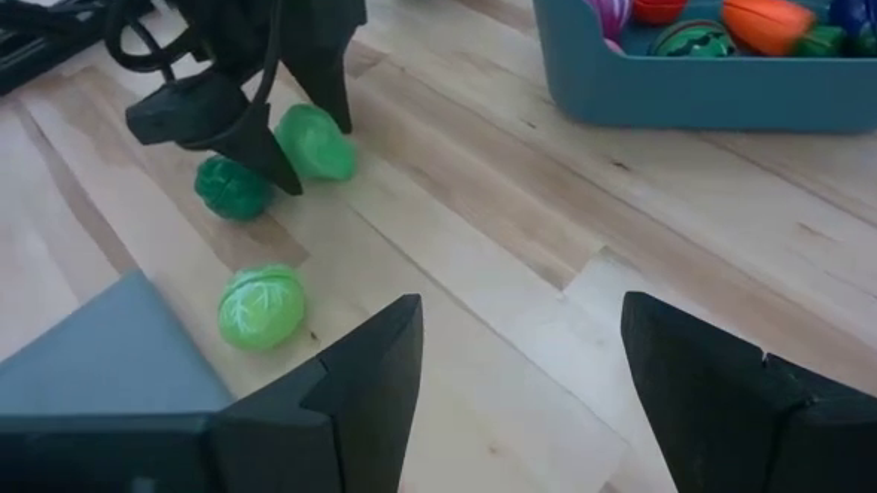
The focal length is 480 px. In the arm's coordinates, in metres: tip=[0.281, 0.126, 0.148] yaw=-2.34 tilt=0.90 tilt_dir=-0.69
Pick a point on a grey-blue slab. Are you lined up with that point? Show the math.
Grey-blue slab: pixel (116, 361)
Spot straight below the gripper: (530, 426)
Gap right in the picture ≈ -0.246 m
Gap up in the picture ≈ 0.037 m
Picture right, in the arm's axes = (cos(yaw), sin(yaw)) = (cos(-2.34), sin(-2.34)) = (-0.696, -0.718)
Picture up, in the arm's axes = (-sin(yaw), cos(yaw)) = (0.718, -0.696)
Move = gap right * picture right + gap up * picture up = -0.246 * (-0.696, -0.718) + 0.037 * (0.718, -0.696) = (0.198, 0.151) m
Target = tip + move = (0.281, 0.126) + (0.198, 0.151) = (0.479, 0.277) m
Distance to move = sqrt(0.198^2 + 0.151^2) = 0.249 m
Lined up (within 0.02 m)? 0.249 >= 0.02, so no
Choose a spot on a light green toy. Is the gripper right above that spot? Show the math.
Light green toy: pixel (262, 298)
Spot straight below the gripper: (530, 426)
Gap right in the picture ≈ -0.146 m
Gap up in the picture ≈ 0.063 m
Picture right, in the arm's axes = (cos(yaw), sin(yaw)) = (cos(-2.34), sin(-2.34)) = (-0.696, -0.718)
Picture up, in the arm's axes = (-sin(yaw), cos(yaw)) = (0.718, -0.696)
Move = gap right * picture right + gap up * picture up = -0.146 * (-0.696, -0.718) + 0.063 * (0.718, -0.696) = (0.147, 0.061) m
Target = tip + move = (0.281, 0.126) + (0.147, 0.061) = (0.428, 0.187) m
Distance to move = sqrt(0.147^2 + 0.061^2) = 0.159 m
Lined up (within 0.02 m)? 0.159 >= 0.02, so no
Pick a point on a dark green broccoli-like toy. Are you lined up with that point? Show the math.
Dark green broccoli-like toy: pixel (233, 189)
Spot straight below the gripper: (530, 426)
Gap right in the picture ≈ -0.193 m
Gap up in the picture ≈ 0.147 m
Picture right, in the arm's axes = (cos(yaw), sin(yaw)) = (cos(-2.34), sin(-2.34)) = (-0.696, -0.718)
Picture up, in the arm's axes = (-sin(yaw), cos(yaw)) = (0.718, -0.696)
Move = gap right * picture right + gap up * picture up = -0.193 * (-0.696, -0.718) + 0.147 * (0.718, -0.696) = (0.240, 0.036) m
Target = tip + move = (0.281, 0.126) + (0.240, 0.036) = (0.521, 0.162) m
Distance to move = sqrt(0.240^2 + 0.036^2) = 0.243 m
Lined up (within 0.02 m)? 0.243 >= 0.02, so no
